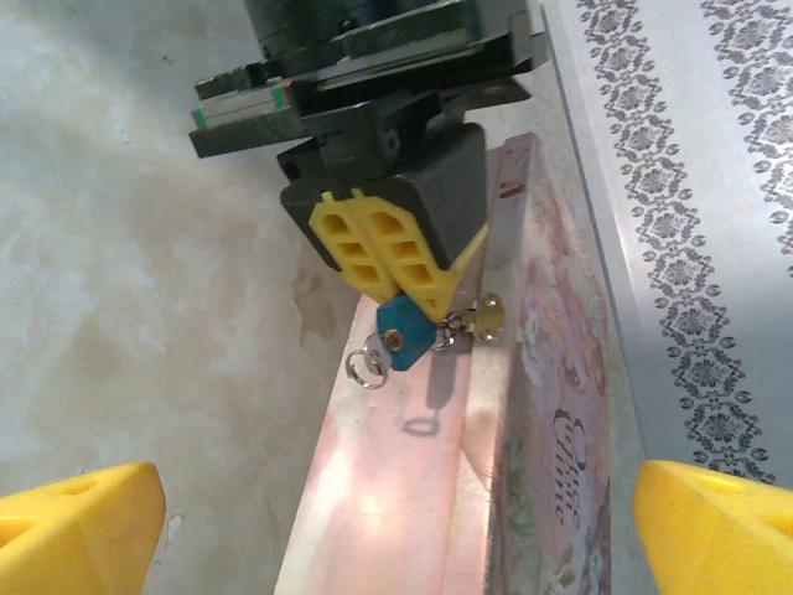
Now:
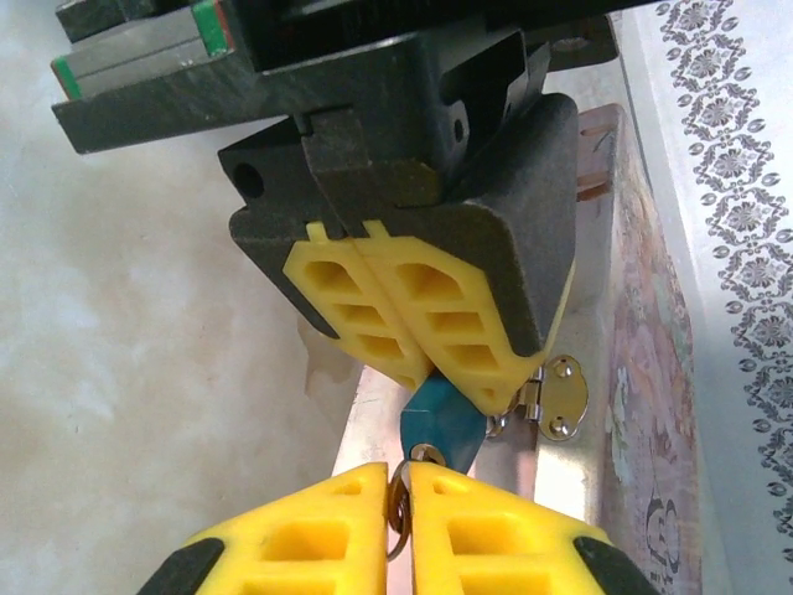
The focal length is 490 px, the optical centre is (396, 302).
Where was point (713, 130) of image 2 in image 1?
[639, 153]
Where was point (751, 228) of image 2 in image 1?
[672, 235]
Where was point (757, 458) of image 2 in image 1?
[684, 431]
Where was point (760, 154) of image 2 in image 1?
[676, 173]
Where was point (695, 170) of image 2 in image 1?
[626, 187]
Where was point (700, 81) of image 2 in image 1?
[627, 112]
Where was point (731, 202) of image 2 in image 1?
[655, 214]
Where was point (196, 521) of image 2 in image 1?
[223, 430]
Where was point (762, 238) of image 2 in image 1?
[681, 243]
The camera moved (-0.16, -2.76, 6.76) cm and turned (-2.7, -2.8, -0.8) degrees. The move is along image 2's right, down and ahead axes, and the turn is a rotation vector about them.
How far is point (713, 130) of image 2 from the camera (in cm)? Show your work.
Same point in image 1: (639, 153)
Lens distortion: small
Without the rotation = (639, 153) rotated by (2.7, 2.8, 0.8) degrees = (676, 127)
Parallax in x = 676 - 713 = -37 px
Pixels from centre = 676 - 396 = 280 px
Depth = (focal length · move right - pixels from centre · move ahead) / parallax = (490 · (-0.16) - 280 · 6.76) / (-37) = (-78.4 - 1892.8) / (-37) = -1971.2 / (-37) = 53.3 cm
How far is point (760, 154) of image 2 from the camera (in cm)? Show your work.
Same point in image 1: (676, 173)
Lens distortion: small
Without the rotation = (676, 173) rotated by (2.7, 2.8, 0.8) degrees = (715, 148)
Parallax in x = 715 - 760 = -45 px
Pixels from centre = 715 - 396 = 319 px
Depth = (focal length · move right - pixels from centre · move ahead) / parallax = (490 · (-0.16) - 319 · 6.76) / (-45) = (-78.4 - 2156.44) / (-45) = -2234.84 / (-45) = 49.7 cm
